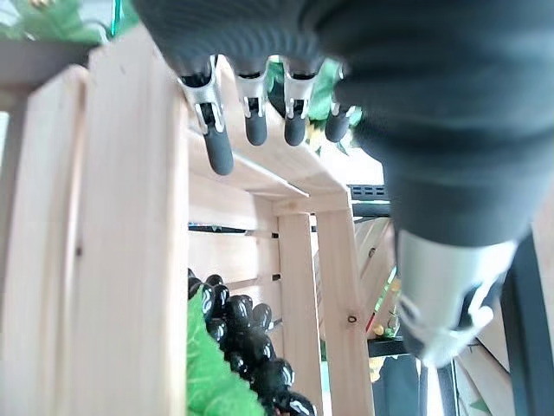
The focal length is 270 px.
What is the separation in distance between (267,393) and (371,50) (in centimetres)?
14.9

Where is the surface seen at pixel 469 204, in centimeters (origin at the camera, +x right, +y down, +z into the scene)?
(3.8, -0.4, 5.6)

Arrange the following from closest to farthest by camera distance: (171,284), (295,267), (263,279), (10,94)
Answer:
(171,284) → (10,94) → (263,279) → (295,267)

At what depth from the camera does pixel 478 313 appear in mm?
74

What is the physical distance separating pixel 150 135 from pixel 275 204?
393 mm

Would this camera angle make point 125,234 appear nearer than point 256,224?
Yes

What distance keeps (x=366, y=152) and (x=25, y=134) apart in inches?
6.90

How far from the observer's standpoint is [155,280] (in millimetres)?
79

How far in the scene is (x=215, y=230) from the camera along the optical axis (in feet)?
1.03

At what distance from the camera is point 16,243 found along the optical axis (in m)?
0.13

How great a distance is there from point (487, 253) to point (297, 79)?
0.313 ft

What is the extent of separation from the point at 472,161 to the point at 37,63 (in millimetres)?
210

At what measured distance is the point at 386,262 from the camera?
69.8cm

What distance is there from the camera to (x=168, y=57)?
0.07 meters

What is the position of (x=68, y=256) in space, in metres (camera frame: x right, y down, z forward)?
(-0.081, 0.013, 0.103)

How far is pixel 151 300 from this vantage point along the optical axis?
0.08 meters

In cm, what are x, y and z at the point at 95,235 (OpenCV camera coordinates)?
(-6.6, 0.4, 9.6)

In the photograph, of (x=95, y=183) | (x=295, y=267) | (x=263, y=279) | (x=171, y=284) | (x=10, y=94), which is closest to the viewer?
(x=171, y=284)

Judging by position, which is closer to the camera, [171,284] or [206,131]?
[171,284]

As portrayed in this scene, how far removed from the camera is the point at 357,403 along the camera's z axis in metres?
0.39

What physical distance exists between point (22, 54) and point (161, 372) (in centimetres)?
18.7

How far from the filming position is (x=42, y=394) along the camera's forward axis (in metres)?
0.10

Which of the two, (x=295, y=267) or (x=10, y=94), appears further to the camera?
(x=295, y=267)
